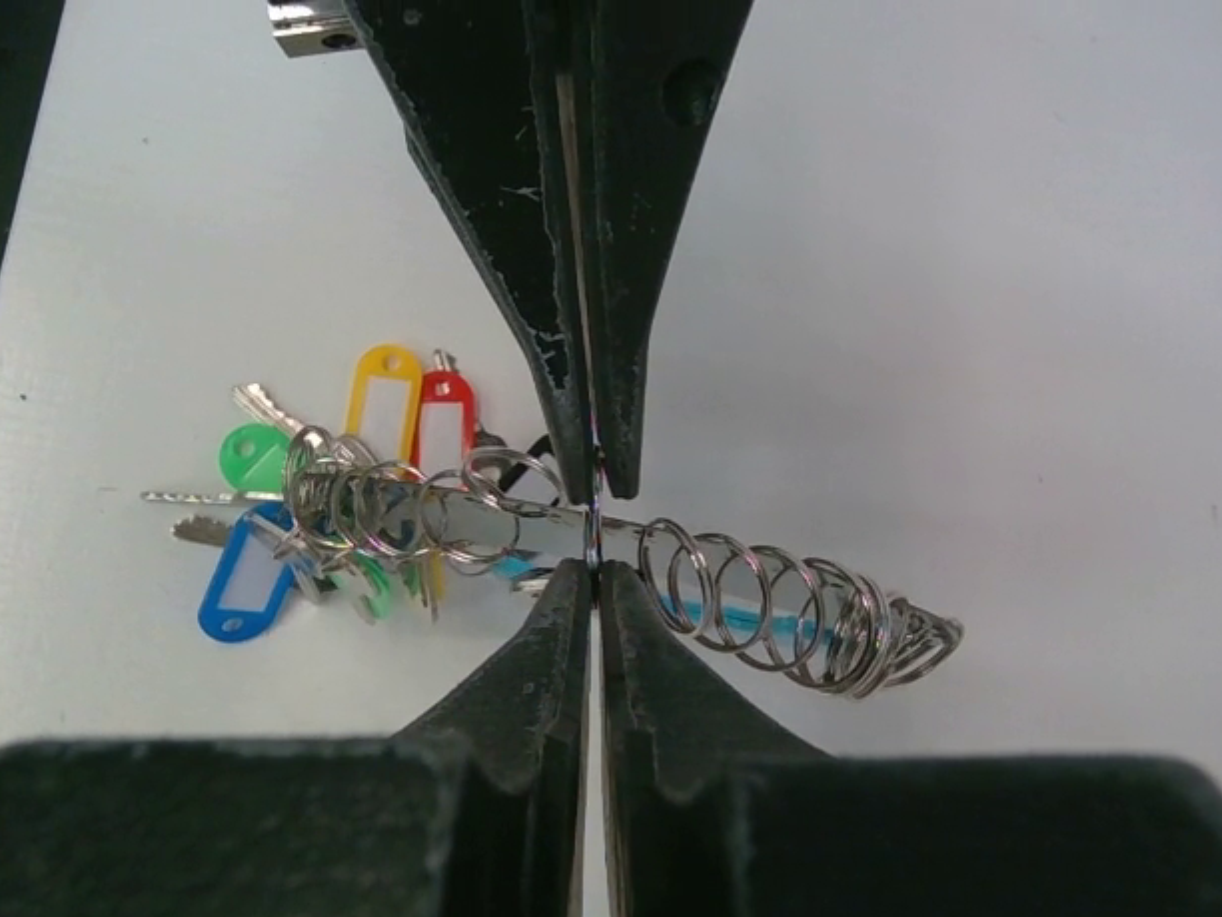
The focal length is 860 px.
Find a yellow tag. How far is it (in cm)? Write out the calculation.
Pixel: (382, 414)
Opposite edges: (350, 398), (418, 405)
Span in pixels = sqrt((418 - 350)**2 + (405 - 398)**2) = 68 px
Actual span ~ 2.2 cm
Distance from the camera = focal length * actual span / span in pixels = 860 * 2.2 / 68 = 27.8 cm
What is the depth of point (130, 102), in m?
0.281
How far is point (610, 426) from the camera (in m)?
0.144
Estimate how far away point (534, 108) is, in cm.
10.4
